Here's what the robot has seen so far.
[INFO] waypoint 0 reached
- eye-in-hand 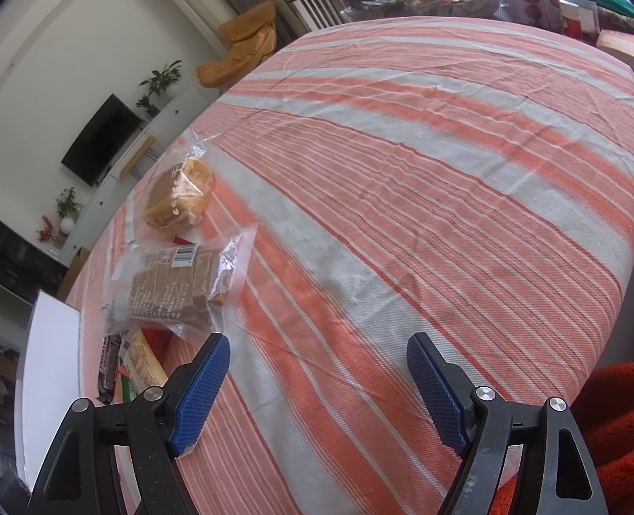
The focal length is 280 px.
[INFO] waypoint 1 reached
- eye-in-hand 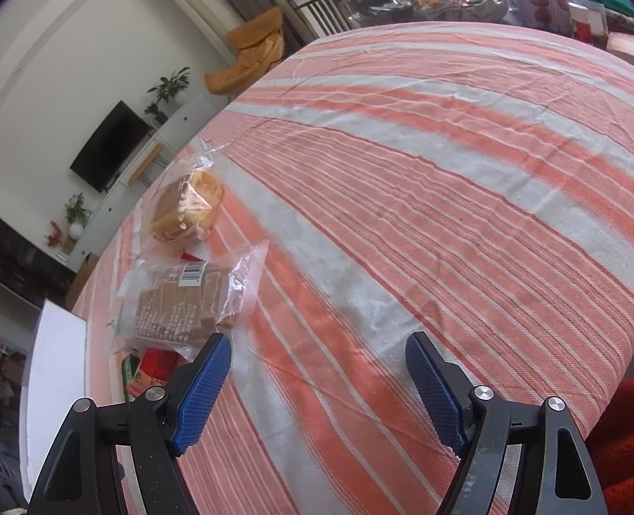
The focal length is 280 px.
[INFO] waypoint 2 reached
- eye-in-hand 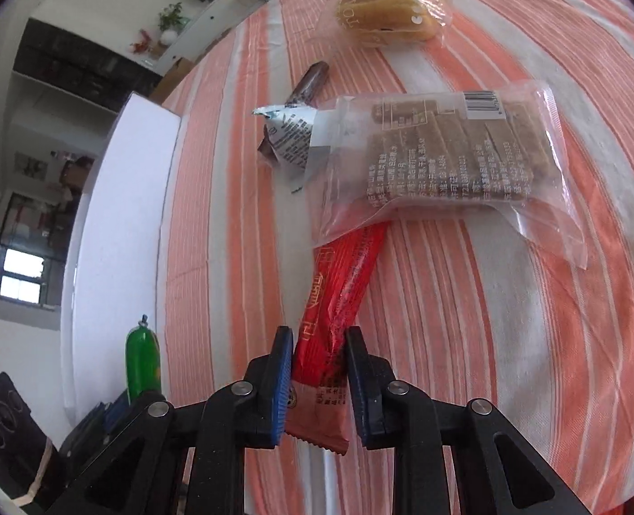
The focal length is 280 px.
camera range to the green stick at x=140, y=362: 10.8 cm.
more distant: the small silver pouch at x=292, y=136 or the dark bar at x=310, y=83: The dark bar.
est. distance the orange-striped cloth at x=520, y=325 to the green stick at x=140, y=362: 17.1 cm.
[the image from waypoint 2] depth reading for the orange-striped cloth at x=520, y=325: 8.8 cm.
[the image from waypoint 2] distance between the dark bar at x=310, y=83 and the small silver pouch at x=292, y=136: 6.4 cm.
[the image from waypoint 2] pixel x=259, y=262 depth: 18.1 cm.
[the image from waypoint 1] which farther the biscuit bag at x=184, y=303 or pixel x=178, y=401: The biscuit bag at x=184, y=303.
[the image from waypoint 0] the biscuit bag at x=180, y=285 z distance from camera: 17.4 cm.
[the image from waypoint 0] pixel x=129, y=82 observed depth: 181.3 cm.
